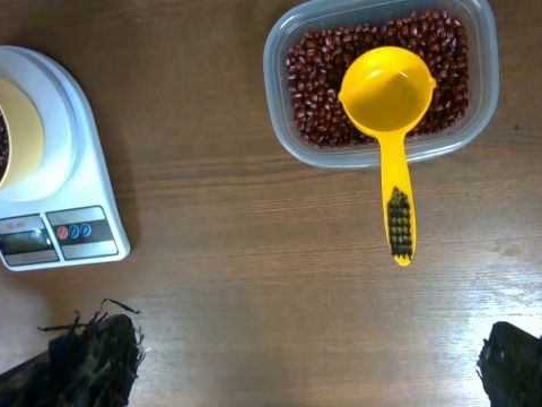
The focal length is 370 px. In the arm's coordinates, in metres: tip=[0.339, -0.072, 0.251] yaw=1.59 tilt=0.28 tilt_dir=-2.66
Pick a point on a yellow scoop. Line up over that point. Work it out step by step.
Yellow scoop: pixel (388, 83)
Spot straight below the gripper: (350, 192)
Offset right in the image: about 0.029 m
Offset up in the image: about 0.091 m
Image right, in the arm's axes = (cos(yaw), sin(yaw)) = (cos(1.59), sin(1.59)) = (-0.019, 1.000)
Image up, in the arm's axes = (-sin(yaw), cos(yaw)) = (-1.000, -0.019)
Move = offset right * image right + offset up * image up = 0.029 * (-0.019, 1.000) + 0.091 * (-1.000, -0.019) = (-0.092, 0.027) m
New position = tip + move = (0.339, -0.072) + (-0.092, 0.027) = (0.247, -0.045) m
Length of the move = sqrt((-0.092)^2 + 0.027^2) = 0.096 m
Lined up before the move (within 0.02 m)? 0.096 >= 0.02, so no
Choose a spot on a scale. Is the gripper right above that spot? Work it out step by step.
Scale: pixel (50, 216)
Spot straight below the gripper: (350, 192)
Offset right in the image: about -0.310 m
Offset up in the image: about -0.030 m
Image right, in the arm's axes = (cos(yaw), sin(yaw)) = (cos(1.59), sin(1.59)) = (-0.019, 1.000)
Image up, in the arm's axes = (-sin(yaw), cos(yaw)) = (-1.000, -0.019)
Move = offset right * image right + offset up * image up = -0.310 * (-0.019, 1.000) + (-0.030) * (-1.000, -0.019) = (0.036, -0.309) m
New position = tip + move = (0.339, -0.072) + (0.036, -0.309) = (0.375, -0.381) m
Length of the move = sqrt(0.036^2 + (-0.309)^2) = 0.311 m
Lined up (within 0.02 m)? 0.311 >= 0.02, so no
